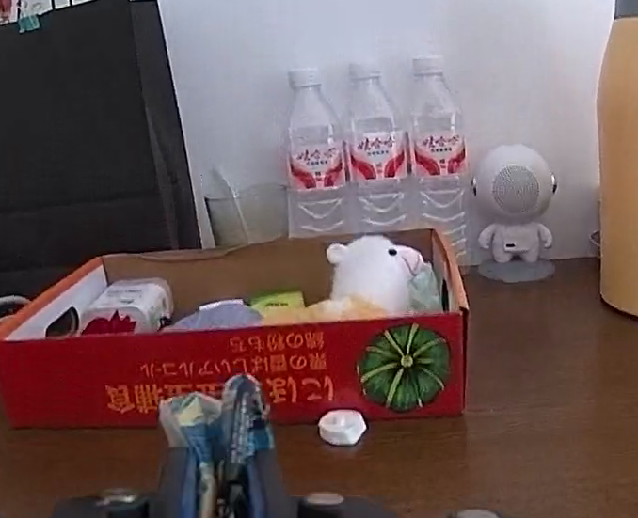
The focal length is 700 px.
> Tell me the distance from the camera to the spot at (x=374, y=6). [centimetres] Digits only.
71.1
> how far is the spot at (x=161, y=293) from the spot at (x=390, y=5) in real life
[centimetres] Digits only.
38.4
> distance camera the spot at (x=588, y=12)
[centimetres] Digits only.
69.5
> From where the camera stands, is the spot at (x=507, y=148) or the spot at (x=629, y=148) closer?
spot at (x=629, y=148)
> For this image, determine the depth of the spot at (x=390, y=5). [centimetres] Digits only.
71.0
